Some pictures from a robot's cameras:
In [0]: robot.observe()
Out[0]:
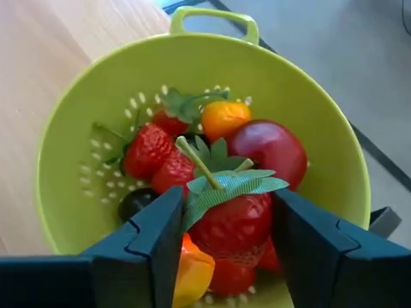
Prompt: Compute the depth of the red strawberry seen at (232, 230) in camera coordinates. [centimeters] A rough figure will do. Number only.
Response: 9

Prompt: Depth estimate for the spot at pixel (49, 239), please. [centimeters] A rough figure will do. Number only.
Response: 10

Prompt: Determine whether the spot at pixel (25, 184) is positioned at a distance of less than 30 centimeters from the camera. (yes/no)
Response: yes

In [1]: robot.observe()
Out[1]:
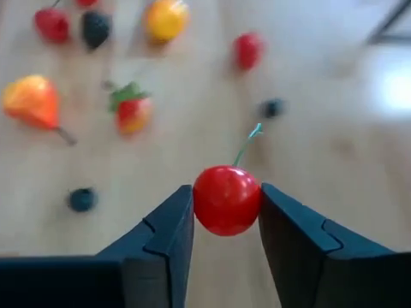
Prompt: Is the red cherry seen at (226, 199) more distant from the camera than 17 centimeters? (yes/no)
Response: no

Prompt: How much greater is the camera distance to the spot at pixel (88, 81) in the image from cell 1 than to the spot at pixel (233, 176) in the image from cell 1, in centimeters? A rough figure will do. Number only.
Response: 11

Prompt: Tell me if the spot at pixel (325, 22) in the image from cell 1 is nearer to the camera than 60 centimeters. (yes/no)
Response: yes

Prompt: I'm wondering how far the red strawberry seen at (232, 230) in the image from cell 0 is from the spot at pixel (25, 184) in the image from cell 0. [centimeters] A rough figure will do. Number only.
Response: 15

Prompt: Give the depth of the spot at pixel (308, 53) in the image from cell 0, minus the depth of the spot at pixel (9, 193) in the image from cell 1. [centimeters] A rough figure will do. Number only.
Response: 170

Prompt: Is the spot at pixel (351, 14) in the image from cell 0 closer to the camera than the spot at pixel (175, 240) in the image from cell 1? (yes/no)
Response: no

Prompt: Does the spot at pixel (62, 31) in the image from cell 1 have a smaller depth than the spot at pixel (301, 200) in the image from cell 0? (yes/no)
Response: no

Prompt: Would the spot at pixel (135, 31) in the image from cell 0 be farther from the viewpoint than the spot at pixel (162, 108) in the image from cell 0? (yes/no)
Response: yes

